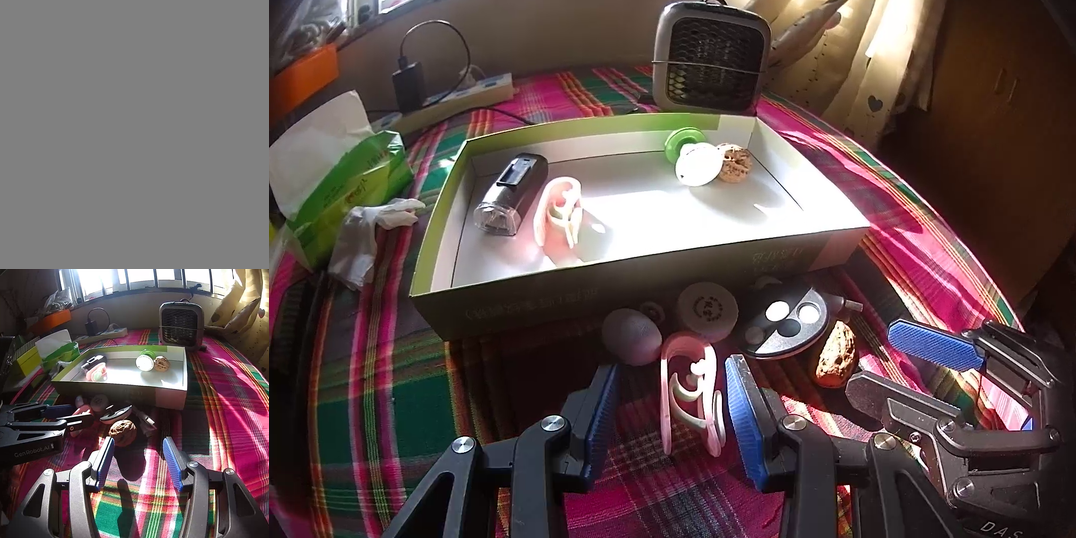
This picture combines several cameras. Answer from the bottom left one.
Along the camera's viewing axis, the brown walnut at (123, 432) is 12.7 cm out.
The camera sees the point at (148, 354) at a depth of 24.1 cm.
The vector from the brown walnut at (123, 432) to the point at (148, 354) has a length of 17.6 cm.
The Euclidean distance from the point at (149, 340) to the point at (155, 323) measures 24.9 cm.
The point at (148, 418) lies at roughly 14.2 cm from the camera.
From the lens, the point at (49, 339) is about 30.7 cm away.
